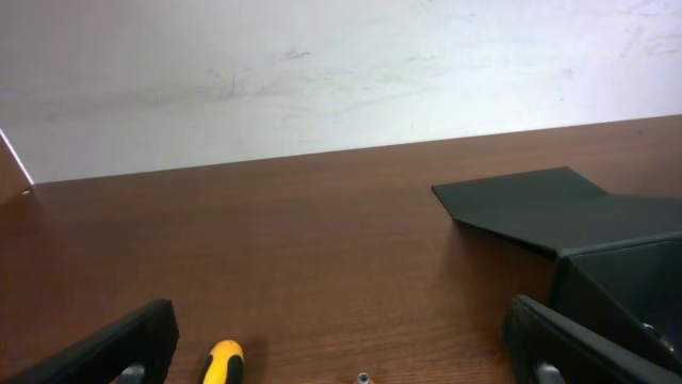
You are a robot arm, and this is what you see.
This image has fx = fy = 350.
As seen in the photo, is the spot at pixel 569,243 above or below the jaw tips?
above
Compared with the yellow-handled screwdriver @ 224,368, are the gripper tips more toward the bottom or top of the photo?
top
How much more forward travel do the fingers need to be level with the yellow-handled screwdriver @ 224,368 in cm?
8.9
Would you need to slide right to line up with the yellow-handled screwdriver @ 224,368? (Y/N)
N
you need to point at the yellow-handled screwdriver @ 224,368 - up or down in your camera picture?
down
